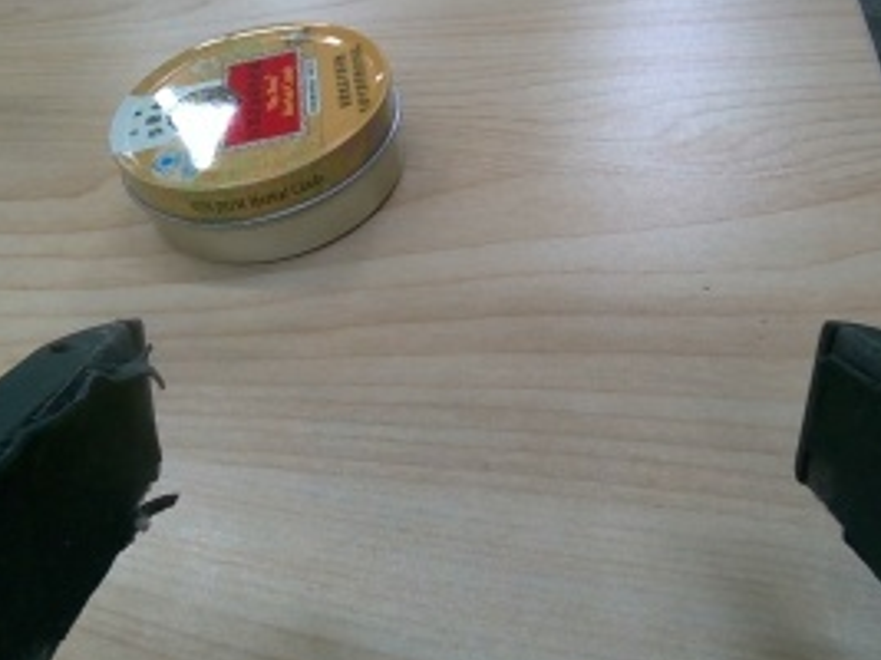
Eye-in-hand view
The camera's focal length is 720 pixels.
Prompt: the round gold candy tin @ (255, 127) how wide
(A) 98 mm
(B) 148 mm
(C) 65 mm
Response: C

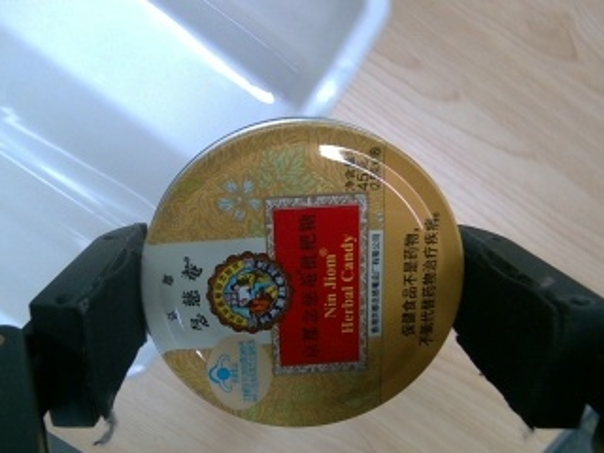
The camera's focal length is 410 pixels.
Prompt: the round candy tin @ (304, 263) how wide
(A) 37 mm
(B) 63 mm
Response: B

